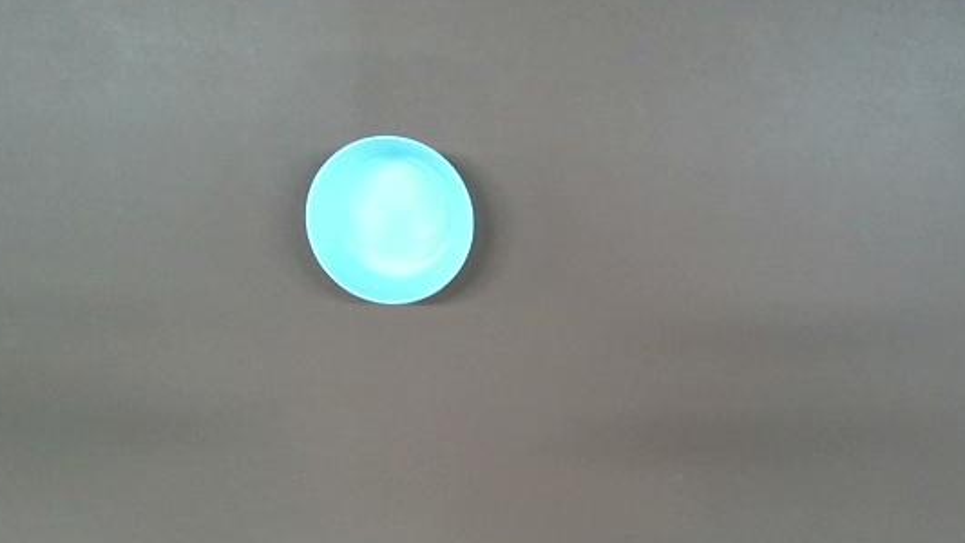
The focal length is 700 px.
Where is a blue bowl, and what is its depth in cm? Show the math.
Pixel: (390, 219)
Endpoints: (306, 220), (475, 220)
Size in pixels = 475 - 306 = 169 px
Physical size ≈ 12.3 cm
Distance = focal length × physical size / size in pixels = 700 × 12.3 / 169 = 50.9 cm
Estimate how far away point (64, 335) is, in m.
0.552
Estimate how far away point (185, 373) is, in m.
0.565
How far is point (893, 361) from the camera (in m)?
0.594
